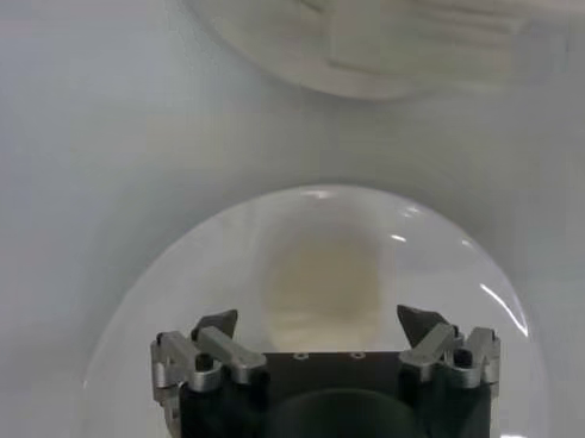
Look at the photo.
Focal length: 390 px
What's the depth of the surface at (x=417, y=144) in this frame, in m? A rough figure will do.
0.30 m

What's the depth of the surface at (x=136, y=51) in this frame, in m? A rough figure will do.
0.27 m

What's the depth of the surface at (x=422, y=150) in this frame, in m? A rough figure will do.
0.30 m

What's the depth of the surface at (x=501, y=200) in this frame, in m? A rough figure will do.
0.31 m

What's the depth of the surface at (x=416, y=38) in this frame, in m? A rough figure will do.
0.29 m

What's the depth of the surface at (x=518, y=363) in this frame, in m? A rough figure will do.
0.27 m

